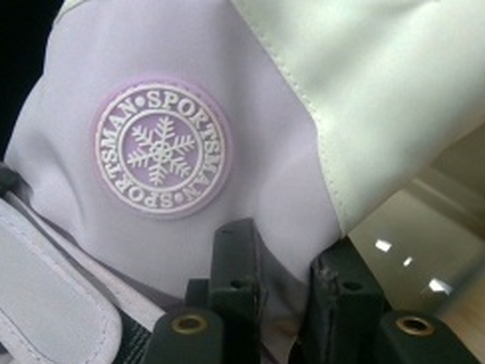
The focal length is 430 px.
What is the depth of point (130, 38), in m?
0.085
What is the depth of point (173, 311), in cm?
7.5
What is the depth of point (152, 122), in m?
0.089
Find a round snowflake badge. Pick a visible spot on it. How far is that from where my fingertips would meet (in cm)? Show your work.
Where the fingertips would meet: at (268, 263), depth ≈ 11.2 cm
Round snowflake badge: at (161, 146), depth ≈ 9.0 cm
Ahead = object depth - fingertip depth = 9.0 - 11.2 = -2.2 cm
Right of the fingertips ≈ -2.4 cm
Down from the fingertips ≈ -2.6 cm
Straight-line distance = sqrt(ahead^2 + right^2 + down^2) = sqrt((-2.2)^2 + (-2.4)^2 + (-2.6)^2) = 4.2 cm
